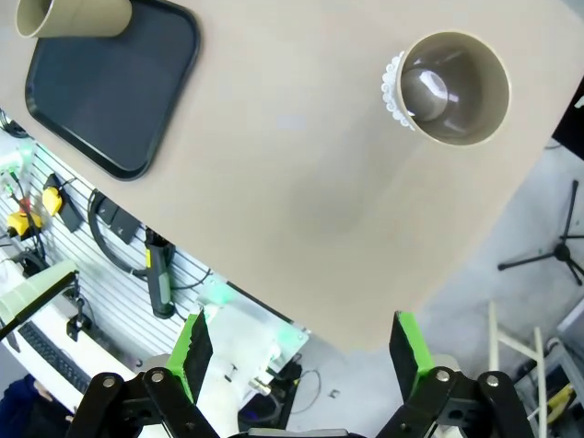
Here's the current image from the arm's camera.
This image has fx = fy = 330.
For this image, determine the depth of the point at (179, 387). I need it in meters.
About 0.089 meters
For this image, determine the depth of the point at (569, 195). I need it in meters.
About 1.068 meters
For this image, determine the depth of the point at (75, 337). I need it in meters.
About 0.758 meters
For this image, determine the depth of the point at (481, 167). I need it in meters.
About 0.356 meters
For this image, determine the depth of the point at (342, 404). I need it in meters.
About 1.666 meters
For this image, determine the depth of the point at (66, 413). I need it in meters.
About 1.033 meters
